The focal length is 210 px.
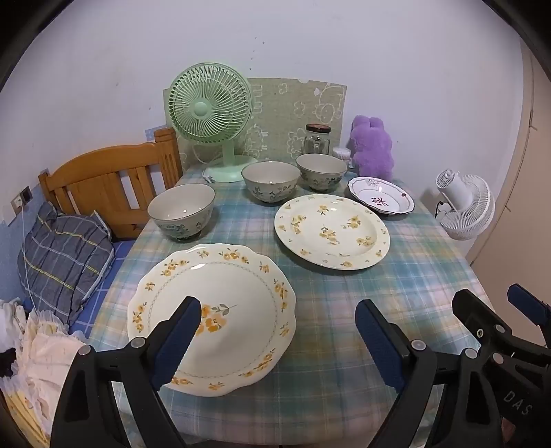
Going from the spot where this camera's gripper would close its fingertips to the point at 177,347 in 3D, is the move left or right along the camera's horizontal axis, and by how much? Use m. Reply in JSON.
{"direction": "left", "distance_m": 0.044}

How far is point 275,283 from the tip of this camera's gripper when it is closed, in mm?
140

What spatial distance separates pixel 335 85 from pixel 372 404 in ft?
2.486

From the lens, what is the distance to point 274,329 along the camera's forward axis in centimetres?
22.8

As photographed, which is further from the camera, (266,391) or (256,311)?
(256,311)

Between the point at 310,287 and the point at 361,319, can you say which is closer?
the point at 361,319

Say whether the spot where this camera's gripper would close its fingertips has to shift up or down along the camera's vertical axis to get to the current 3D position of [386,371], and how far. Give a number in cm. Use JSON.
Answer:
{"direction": "down", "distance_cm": 2.0}

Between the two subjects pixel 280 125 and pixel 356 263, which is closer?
pixel 356 263

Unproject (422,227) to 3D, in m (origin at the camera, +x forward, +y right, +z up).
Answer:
(0.419, 0.344, 0.031)

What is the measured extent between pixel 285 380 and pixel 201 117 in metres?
0.502

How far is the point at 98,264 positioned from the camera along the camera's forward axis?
0.619 meters

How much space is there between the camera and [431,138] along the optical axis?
0.600 meters

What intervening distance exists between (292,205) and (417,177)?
0.669 meters

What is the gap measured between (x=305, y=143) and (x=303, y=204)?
9.86 inches

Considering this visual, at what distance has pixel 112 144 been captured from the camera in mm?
575

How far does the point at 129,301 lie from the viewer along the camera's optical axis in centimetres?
25.7

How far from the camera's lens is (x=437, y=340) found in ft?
0.707

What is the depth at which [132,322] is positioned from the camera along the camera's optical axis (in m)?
0.201

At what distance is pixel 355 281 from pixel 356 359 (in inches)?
4.94

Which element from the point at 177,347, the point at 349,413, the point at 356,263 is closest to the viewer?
the point at 177,347

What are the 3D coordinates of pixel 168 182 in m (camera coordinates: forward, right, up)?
(0.680, -0.398, 0.214)

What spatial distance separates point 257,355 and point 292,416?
8.0cm

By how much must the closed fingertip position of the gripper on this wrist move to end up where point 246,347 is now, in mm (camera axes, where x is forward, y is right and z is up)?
(89, -36, -87)

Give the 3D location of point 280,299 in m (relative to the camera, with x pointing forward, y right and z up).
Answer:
(0.252, 0.003, -0.072)

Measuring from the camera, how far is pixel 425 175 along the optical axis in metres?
0.708

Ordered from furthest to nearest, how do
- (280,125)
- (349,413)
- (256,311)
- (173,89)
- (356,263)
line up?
(280,125), (173,89), (356,263), (256,311), (349,413)

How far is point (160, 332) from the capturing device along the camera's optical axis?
0.074 m
